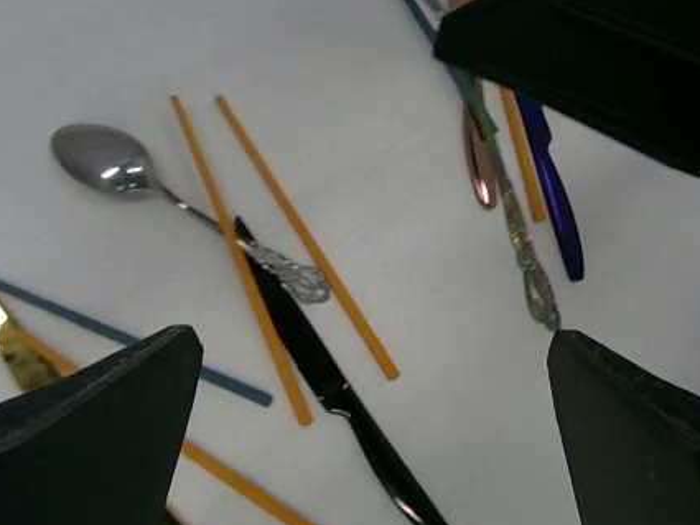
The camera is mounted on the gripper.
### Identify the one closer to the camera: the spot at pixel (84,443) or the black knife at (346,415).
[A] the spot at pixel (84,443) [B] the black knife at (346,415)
A

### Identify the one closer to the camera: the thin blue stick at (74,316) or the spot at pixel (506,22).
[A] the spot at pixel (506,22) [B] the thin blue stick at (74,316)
A

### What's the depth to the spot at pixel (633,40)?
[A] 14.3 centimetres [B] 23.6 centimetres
A

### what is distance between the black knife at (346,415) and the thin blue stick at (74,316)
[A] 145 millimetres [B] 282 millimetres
A

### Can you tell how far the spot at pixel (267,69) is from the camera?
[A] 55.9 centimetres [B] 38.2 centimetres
B

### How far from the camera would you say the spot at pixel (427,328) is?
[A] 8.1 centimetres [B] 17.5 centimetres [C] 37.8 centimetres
C

